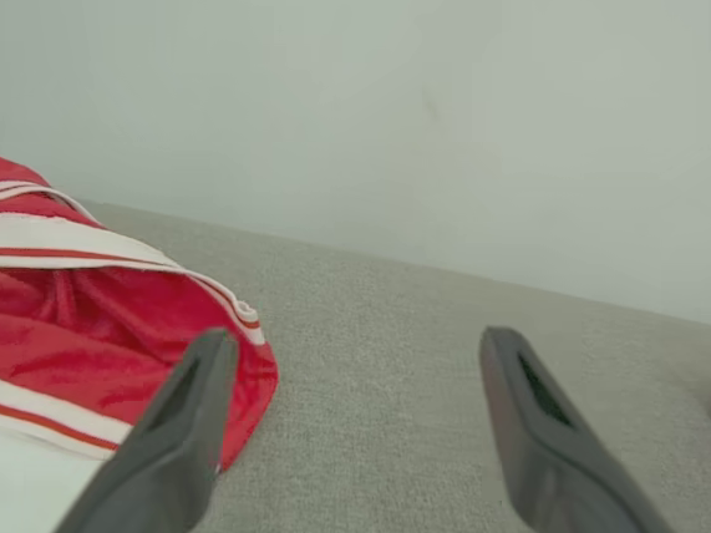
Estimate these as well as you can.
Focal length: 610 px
(1) Okay, the point at column 249, row 285 versus the point at column 298, row 253: which one's closer to the camera?
Solution: the point at column 249, row 285
(2) Can you tell how far the point at column 183, row 199 is from the camera? I need it in meters.
Solution: approx. 0.608 m
(3) The point at column 29, row 4 is how far from the camera? I need it in meters.
Solution: approx. 0.524 m
(4) If I drew a straight line from the point at column 65, row 82 to the point at column 374, row 522, how long would it be? I need it in meters.
Solution: approx. 0.504 m
(5) I need to know: is the point at column 374, row 522 nearer the camera than the point at column 65, row 82 is? (Y/N)
Solution: Y
